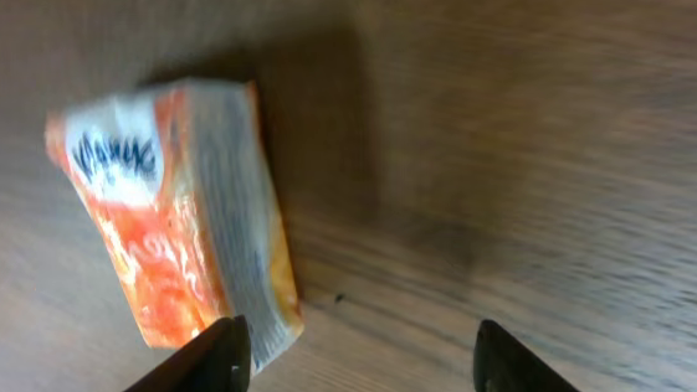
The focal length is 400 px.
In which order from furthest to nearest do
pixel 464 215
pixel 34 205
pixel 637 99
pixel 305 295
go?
pixel 34 205
pixel 305 295
pixel 464 215
pixel 637 99

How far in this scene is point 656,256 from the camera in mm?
86

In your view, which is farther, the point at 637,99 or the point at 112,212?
the point at 112,212

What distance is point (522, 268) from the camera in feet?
0.321

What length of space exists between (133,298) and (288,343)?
0.048 m

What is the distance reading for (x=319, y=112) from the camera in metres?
0.101

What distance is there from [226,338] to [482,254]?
6.3cm

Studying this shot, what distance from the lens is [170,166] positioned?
3.63 inches

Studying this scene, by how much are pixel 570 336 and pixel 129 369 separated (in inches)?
7.24

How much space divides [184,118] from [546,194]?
8.2 cm

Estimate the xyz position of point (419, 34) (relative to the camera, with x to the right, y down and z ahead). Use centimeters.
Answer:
(1.5, -3.5, 8.6)

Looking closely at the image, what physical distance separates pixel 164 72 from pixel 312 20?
49 millimetres

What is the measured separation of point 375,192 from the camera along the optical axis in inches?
4.10

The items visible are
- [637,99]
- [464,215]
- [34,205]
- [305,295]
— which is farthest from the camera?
[34,205]

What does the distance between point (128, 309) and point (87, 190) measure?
7.9 cm

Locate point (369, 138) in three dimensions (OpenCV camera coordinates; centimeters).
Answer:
(0.5, -1.4, 9.9)

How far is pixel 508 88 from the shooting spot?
84 mm

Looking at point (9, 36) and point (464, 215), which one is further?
point (9, 36)

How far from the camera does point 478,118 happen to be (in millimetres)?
88

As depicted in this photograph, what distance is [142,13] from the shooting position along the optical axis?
0.356 ft

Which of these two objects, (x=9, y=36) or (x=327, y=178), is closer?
(x=327, y=178)

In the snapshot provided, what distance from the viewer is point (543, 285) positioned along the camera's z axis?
9.8 centimetres

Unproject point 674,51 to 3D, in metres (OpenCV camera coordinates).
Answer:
(0.059, -0.026, 0.072)
